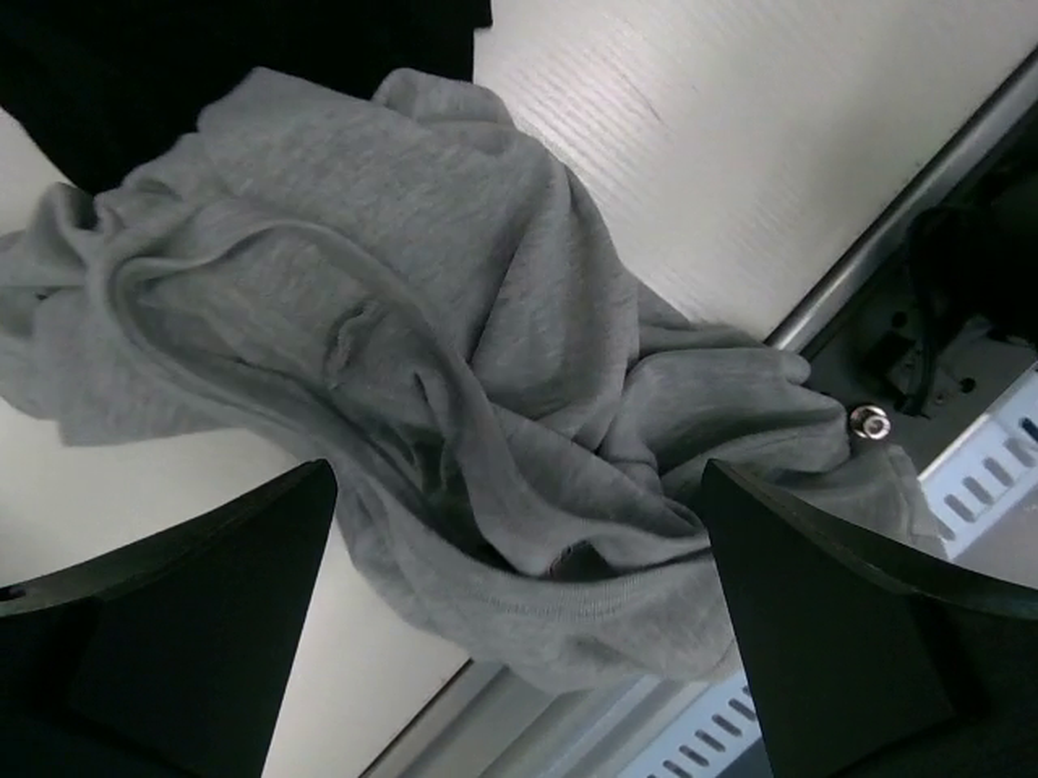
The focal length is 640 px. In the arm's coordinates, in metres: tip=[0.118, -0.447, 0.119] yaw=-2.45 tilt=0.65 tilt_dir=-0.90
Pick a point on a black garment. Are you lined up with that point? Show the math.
Black garment: pixel (106, 80)
Spot straight below the gripper: (515, 423)
Error right in the picture ≈ -0.131 m
Error up in the picture ≈ 0.104 m
Picture right, in the arm's axes = (cos(yaw), sin(yaw)) = (cos(-2.45), sin(-2.45)) = (-0.770, -0.638)
Picture up, in the arm's axes = (-sin(yaw), cos(yaw)) = (0.638, -0.770)
Move = error right · picture right + error up · picture up = -0.131 · (-0.770, -0.638) + 0.104 · (0.638, -0.770) = (0.167, 0.003) m
Target = tip + move = (0.118, -0.447) + (0.167, 0.003) = (0.285, -0.444) m
Length of the move = √(0.167² + 0.003²) = 0.167 m
Lined up (within 0.02 m)? 0.167 ≥ 0.02, so no
